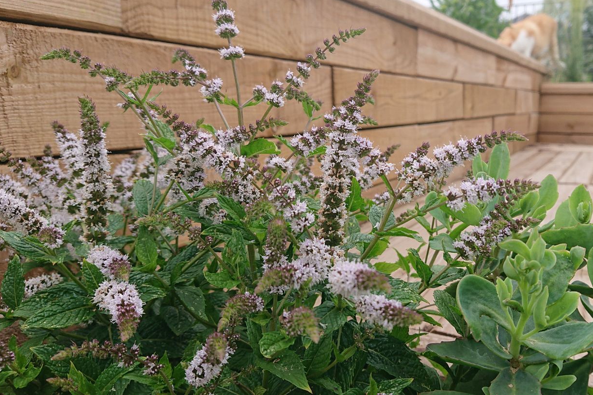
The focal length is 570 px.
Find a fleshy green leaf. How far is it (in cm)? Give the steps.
Pixel: (469, 355)
Edges: (428, 344), (508, 364)
Size in the image = √((508 − 428)² + (364 − 344)²) = 82 px
Physical size ≈ 4.3 cm
Depth = focal length × physical size / size in the image = 570 × 4.3 / 82 = 29.9 cm
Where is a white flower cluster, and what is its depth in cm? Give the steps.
Pixel: (95, 176)
Edges: (96, 213), (97, 129)
Size in the image = √((97 − 96)² + (213 − 129)²) = 84 px
Physical size ≈ 4.6 cm
Depth = focal length × physical size / size in the image = 570 × 4.6 / 84 = 31.2 cm
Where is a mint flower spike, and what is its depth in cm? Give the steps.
Pixel: (343, 161)
Edges: (327, 243), (367, 73)
Size in the image = √((367 − 327)² + (243 − 73)²) = 175 px
Physical size ≈ 8.5 cm
Depth = focal length × physical size / size in the image = 570 × 8.5 / 175 = 27.7 cm
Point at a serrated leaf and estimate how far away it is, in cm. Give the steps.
Pixel: (61, 314)
Edges: (21, 324), (91, 307)
Size in the image = √((91 − 21)² + (324 − 307)²) = 72 px
Physical size ≈ 3.6 cm
Depth = focal length × physical size / size in the image = 570 × 3.6 / 72 = 28.5 cm
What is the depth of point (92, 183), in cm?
31.2
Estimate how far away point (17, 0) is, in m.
0.399
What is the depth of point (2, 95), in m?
0.399
